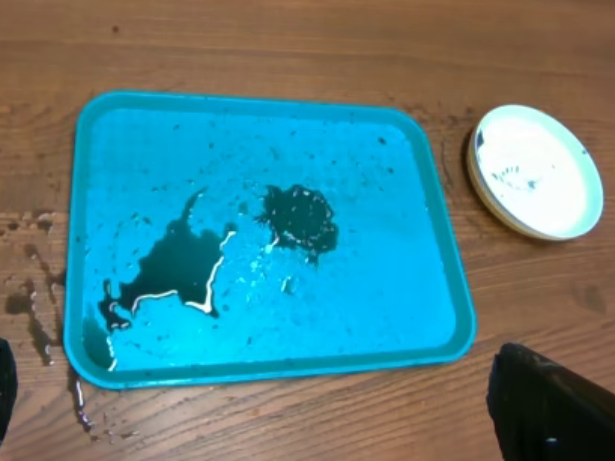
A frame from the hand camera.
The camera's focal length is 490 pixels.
**Question:** What would you say the width of the tray at (266, 263) is?
**Answer:** I'd estimate 41.0 centimeters.

**Question:** Work out how far the tray at (266, 263) is from the camera's viewpoint.
**Answer:** Its depth is about 49.9 centimeters.

